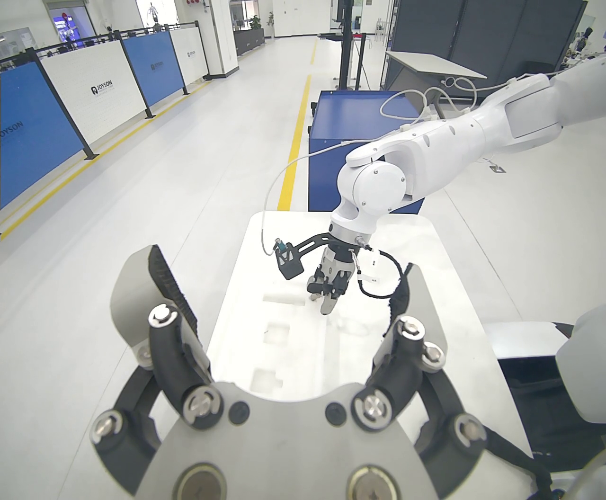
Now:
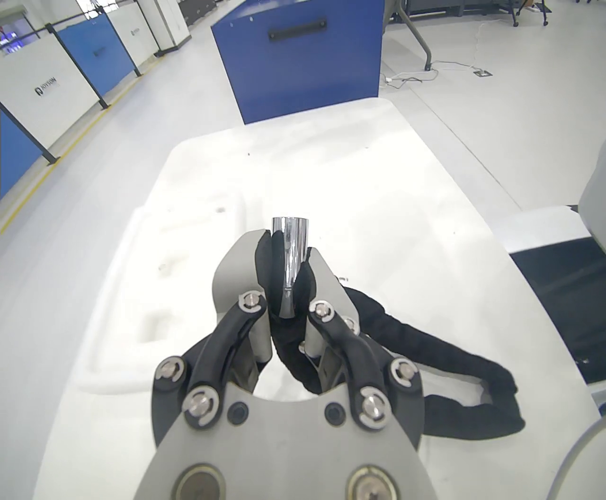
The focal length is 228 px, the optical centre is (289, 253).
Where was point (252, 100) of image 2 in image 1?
[321, 192]
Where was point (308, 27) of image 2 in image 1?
hidden
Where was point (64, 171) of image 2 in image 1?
[102, 171]
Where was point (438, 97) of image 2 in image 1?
[455, 184]
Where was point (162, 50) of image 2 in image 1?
[210, 75]
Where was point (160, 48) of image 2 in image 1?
[209, 72]
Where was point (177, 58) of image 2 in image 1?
[223, 87]
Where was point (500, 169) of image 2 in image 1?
[500, 264]
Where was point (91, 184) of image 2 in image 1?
[128, 191]
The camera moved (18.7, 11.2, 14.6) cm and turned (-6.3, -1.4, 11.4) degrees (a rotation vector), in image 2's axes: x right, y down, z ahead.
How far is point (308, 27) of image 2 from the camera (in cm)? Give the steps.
In image 1: hidden, so can't triangulate
Depth ≈ 50.0 cm
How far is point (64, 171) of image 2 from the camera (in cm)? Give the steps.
In image 1: (102, 171)
Lens distortion: too large to triangulate
Depth ≈ 227.2 cm
